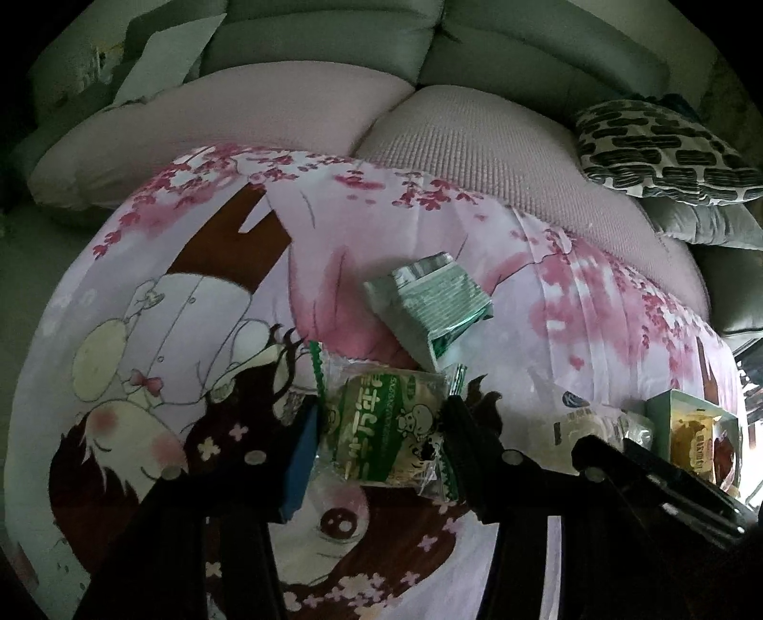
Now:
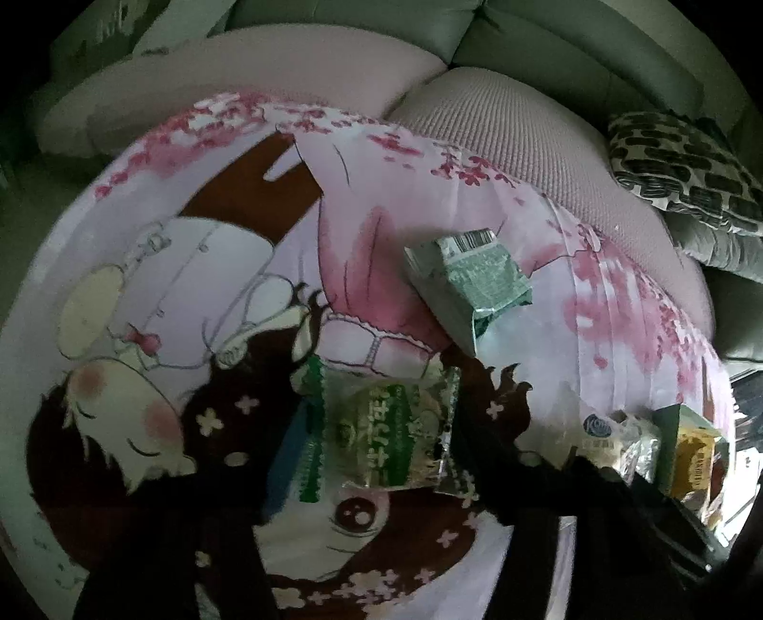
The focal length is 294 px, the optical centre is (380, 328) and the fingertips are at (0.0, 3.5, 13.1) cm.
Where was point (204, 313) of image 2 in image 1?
[197, 356]
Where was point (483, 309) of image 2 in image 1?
[439, 330]
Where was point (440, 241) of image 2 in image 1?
[394, 272]
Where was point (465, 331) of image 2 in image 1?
[424, 351]
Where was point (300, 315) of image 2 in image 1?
[277, 352]
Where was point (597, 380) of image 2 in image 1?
[574, 381]
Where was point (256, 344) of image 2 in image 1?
[242, 380]
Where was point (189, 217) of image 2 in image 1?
[177, 273]
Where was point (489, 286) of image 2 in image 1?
[444, 307]
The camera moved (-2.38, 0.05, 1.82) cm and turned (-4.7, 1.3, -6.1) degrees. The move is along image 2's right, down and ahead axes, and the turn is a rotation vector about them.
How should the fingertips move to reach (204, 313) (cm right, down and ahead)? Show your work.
In image 1: (197, 356)
Lens distortion: too large to triangulate
Depth by eye ≈ 13.3 cm
Right of the camera ≈ -9.1 cm
Down from the camera ≈ -0.8 cm
From the fingertips = (right, down, depth) - fingertips = (-9.1, -0.8, 13.3) - (0.0, 3.5, 13.1) = (-9.1, -4.3, 0.2) cm
If I closed now, would that point be between the fingertips? no
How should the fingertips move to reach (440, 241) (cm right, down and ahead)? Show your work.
In image 1: (394, 272)
Lens distortion: small
Corrected for the turn = (394, 272) rotated by (4.7, -1.3, 6.1) degrees = (395, 248)
Disparity in x = 395 - 440 = -45 px
Pixels from centre = 395 - 380 = 15 px
Depth = (focal length × move right - pixels from centre × move ahead) / disparity = (294 × (-2.38) - 15 × 1.82) / (-45) = (-699.72 - 27.3) / (-45) = -727.02 / (-45) = 16.2 cm
Right of the camera ≈ 3.5 cm
Down from the camera ≈ -5.0 cm
From the fingertips = (right, down, depth) - fingertips = (3.5, -5.0, 16.2) - (0.0, 3.5, 13.1) = (3.5, -8.5, 3.1) cm
If I closed now, would that point be between the fingertips? no
